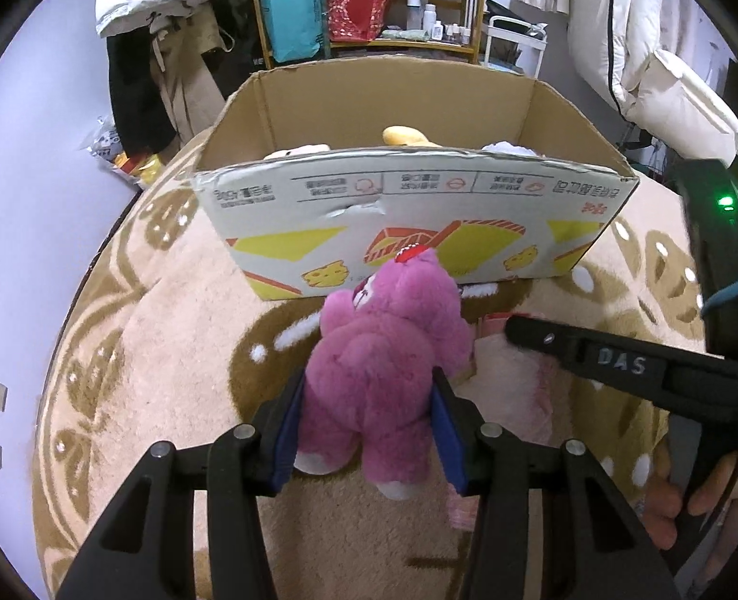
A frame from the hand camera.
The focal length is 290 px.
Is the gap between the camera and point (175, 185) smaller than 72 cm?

Yes

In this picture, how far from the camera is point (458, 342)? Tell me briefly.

Point (458, 342) appears at a camera distance of 12.5 cm.

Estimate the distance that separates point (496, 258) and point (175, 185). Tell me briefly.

Straight-line distance, point (496, 258) to point (175, 185): 37.3 cm.

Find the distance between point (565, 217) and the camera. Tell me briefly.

The image puts point (565, 217) at a depth of 13.9 cm.

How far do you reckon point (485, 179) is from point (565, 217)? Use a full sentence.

The vector from point (485, 179) to point (565, 217) has a length of 7.0 cm.

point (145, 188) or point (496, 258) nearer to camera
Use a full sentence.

For point (145, 188) versus point (496, 258), closer to the camera is point (496, 258).

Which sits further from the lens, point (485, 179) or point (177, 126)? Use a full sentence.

Out of point (177, 126) and point (485, 179), the one further from the camera is point (177, 126).

